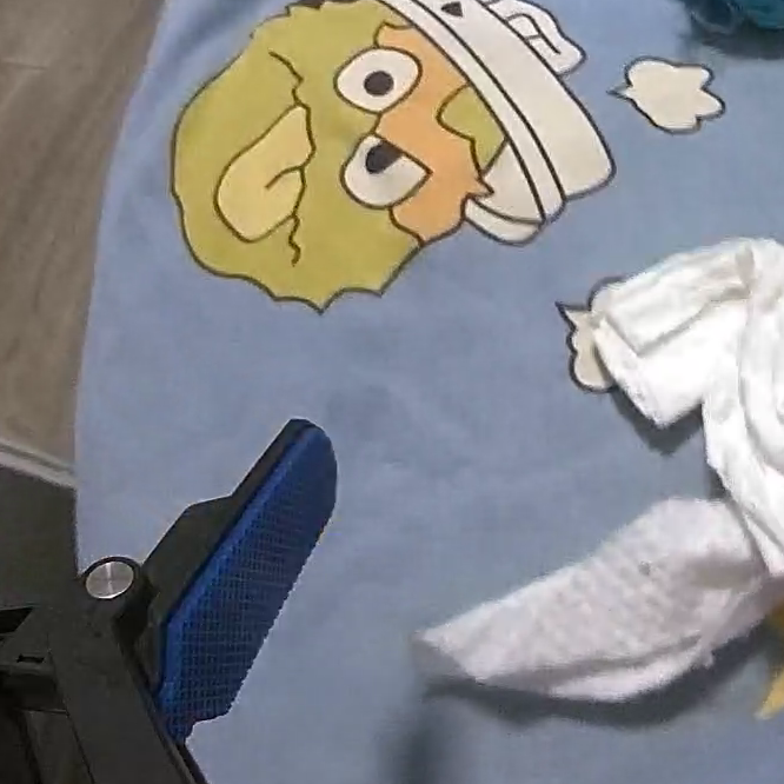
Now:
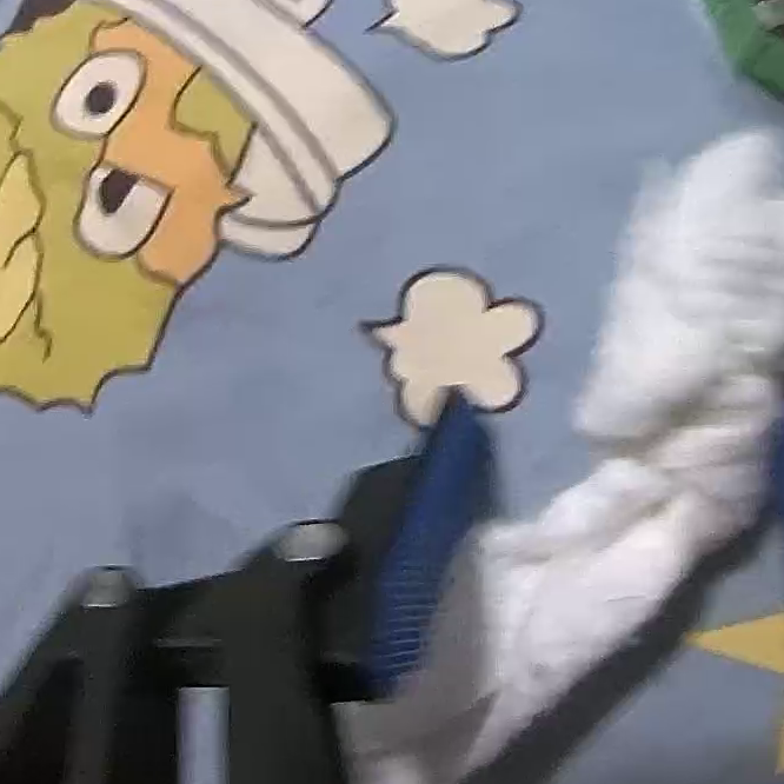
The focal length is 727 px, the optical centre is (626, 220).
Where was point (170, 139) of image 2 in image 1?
[434, 131]
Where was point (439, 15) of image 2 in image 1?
[663, 95]
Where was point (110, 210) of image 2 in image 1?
[373, 170]
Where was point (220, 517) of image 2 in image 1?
[409, 419]
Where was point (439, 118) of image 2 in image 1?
[650, 173]
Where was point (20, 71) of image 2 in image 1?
[307, 39]
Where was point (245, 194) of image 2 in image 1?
[490, 189]
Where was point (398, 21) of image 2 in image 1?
[631, 92]
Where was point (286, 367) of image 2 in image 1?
[493, 320]
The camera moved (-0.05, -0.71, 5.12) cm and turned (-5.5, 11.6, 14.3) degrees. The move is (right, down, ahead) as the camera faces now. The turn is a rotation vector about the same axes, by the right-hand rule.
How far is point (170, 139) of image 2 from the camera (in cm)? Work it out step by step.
Match in image 1: (434, 131)
Lens distortion: too large to triangulate
Depth by eye ~ 14.4 cm
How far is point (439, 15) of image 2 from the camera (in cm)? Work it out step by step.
Match in image 1: (663, 95)
Lens distortion: too large to triangulate
Depth by eye ~ 16.1 cm
